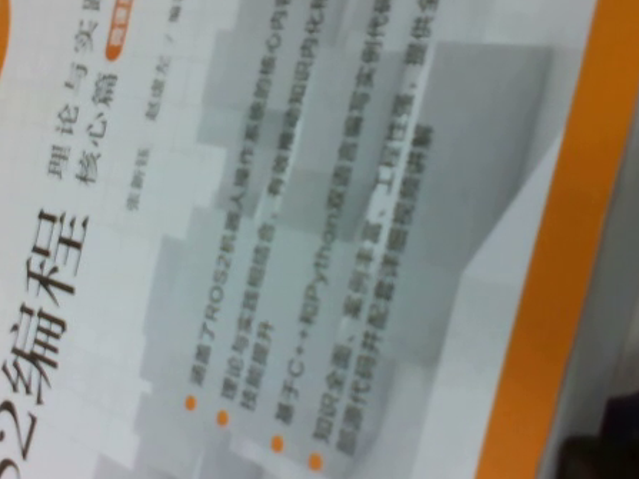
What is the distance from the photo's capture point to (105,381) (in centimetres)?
17.1

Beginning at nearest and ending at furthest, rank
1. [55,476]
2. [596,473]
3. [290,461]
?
[596,473], [290,461], [55,476]

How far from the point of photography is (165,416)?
0.16m

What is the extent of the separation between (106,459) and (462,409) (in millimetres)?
79

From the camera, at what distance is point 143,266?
0.555 ft

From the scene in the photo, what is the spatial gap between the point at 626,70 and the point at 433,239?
1.37 inches

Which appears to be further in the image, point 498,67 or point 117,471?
point 117,471

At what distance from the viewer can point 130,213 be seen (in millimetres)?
176

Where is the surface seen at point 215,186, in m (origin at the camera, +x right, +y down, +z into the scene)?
(-0.019, -0.010, 0.161)

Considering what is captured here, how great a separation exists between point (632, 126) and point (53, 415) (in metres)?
0.13

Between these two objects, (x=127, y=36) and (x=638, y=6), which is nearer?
(x=638, y=6)

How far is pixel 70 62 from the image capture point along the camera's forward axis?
0.655 feet

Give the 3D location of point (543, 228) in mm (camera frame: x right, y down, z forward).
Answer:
(31, -2, 120)

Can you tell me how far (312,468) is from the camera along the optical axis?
0.14 m

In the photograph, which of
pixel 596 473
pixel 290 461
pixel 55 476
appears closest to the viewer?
pixel 596 473

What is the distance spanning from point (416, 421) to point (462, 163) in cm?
3.9

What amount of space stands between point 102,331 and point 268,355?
0.05m

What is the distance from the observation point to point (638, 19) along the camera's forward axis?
0.12m

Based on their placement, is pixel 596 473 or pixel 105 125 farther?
pixel 105 125

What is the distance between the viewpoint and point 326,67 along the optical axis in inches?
5.92

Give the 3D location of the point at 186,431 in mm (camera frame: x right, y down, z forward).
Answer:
(-24, 35, 154)

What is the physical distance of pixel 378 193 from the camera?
138mm
